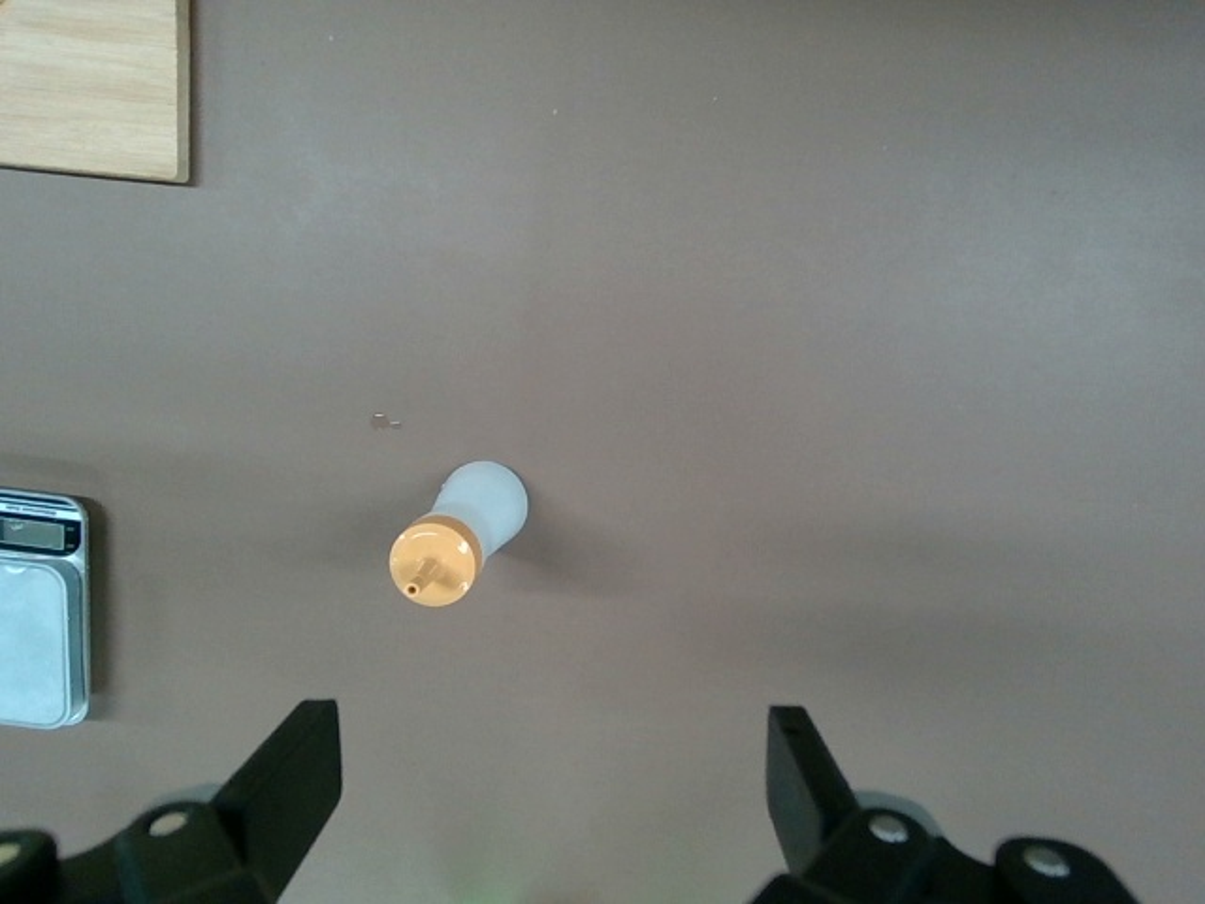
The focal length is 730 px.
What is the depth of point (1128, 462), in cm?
57.3
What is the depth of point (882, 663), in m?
0.610
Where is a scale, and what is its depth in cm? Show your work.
Position in the image: (44, 528)
Endpoints: (45, 494), (45, 727)
Size in the image = 727 - 494 = 233 px
Physical size ≈ 19.7 cm
Depth = focal length * physical size / size in the image = 730 * 19.7 / 233 = 61.7 cm
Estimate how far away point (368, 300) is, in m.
0.571
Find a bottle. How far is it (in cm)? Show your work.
Position in the image: (437, 556)
Endpoints: (431, 509), (487, 557)
Size in the image = sqrt((487 - 431)^2 + (557 - 509)^2) = 74 px
Physical size ≈ 4.6 cm
Depth = focal length * physical size / size in the image = 730 * 4.6 / 74 = 45.4 cm
